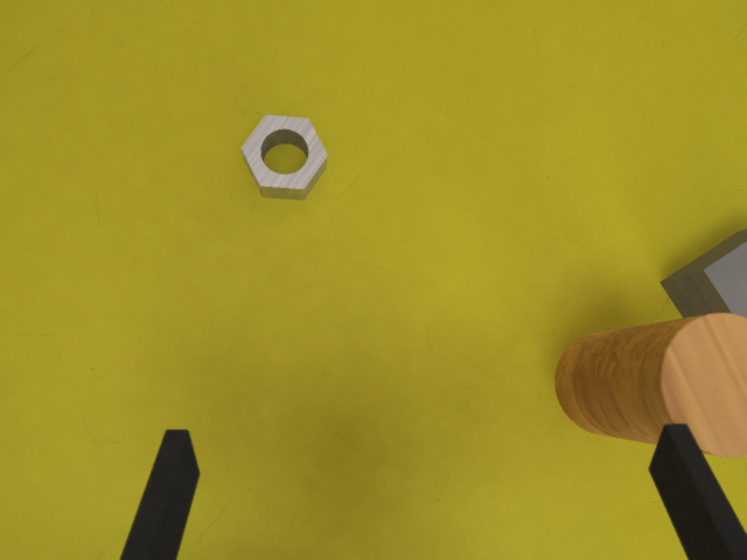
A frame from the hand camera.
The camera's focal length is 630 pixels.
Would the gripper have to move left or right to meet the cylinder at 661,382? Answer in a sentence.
Aligning the TCP with the cylinder at 661,382 requires a shift to the right.

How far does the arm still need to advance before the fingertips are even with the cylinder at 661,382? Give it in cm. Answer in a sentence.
The remaining forward travel before the fingers are even with the cylinder at 661,382 is 4.8 centimetres.

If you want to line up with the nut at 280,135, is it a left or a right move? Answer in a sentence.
With the gripper as reference, the nut at 280,135 sits to the left.

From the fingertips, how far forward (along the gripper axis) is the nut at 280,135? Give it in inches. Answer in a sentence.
Ignoring sideways offset, the nut at 280,135 is ahead of the fingertips along the approach axis by 6.6 inches.

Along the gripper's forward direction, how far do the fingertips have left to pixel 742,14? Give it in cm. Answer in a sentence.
The forward distance from the fingertips along the gripper's axis to pixel 742,14 is 24.9 centimetres.

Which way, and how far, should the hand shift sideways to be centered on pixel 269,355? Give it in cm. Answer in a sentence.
The sideways correction needed to align the end effector with pixel 269,355 is 5.7 centimetres left.

